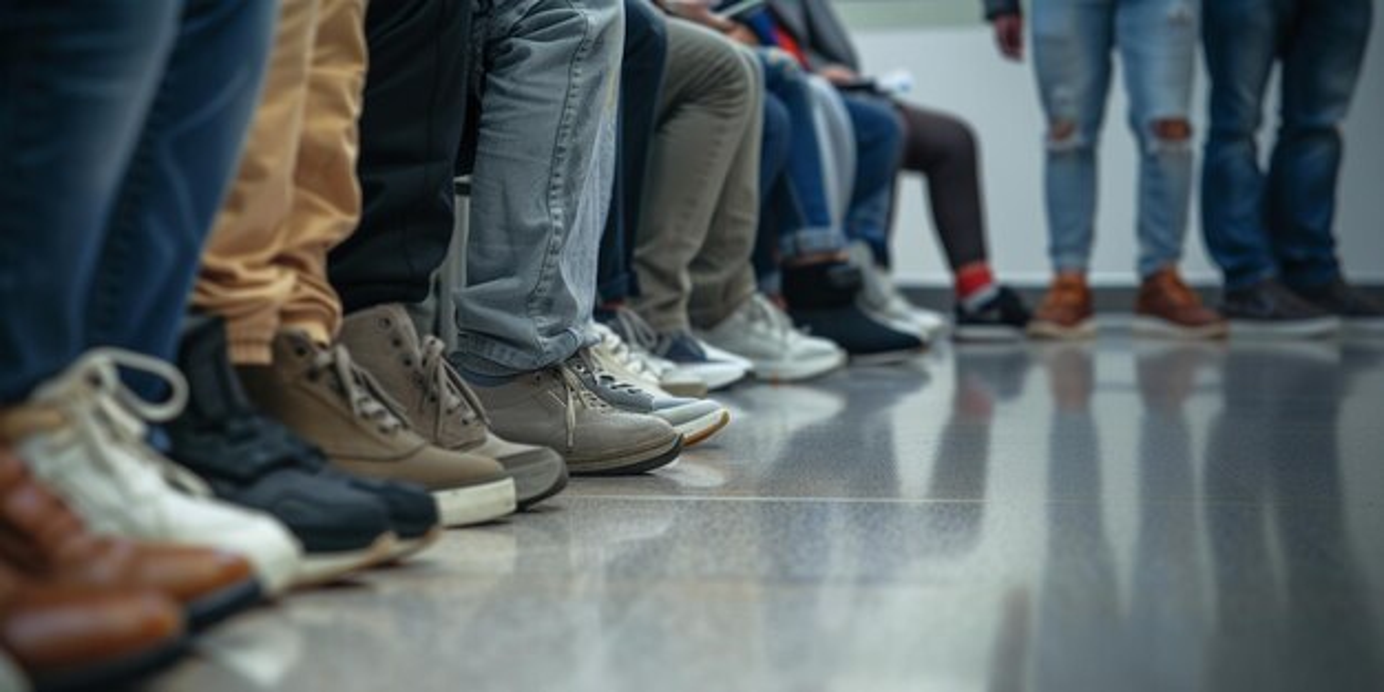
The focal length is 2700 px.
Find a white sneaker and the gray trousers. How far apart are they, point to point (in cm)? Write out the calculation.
White sneaker: at (651, 394), depth ≈ 291.5 cm
Gray trousers: at (701, 184), depth ≈ 378.6 cm
Offset in the image plane ≈ 28.4 cm
Depth offset = 378.6 - 291.5 = 87.1 cm
Straight-line distance = sqrt(offset in the image plane^2 + depth offset^2) = sqrt(28.4^2 + 87.1^2) = 91.6 cm
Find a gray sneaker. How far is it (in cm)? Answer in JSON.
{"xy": [372, 430], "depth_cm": 224.7}
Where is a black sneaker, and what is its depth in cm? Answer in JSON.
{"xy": [286, 469], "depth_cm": 207.1}
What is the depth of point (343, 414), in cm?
223.6
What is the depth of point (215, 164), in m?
1.998
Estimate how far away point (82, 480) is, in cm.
187.3
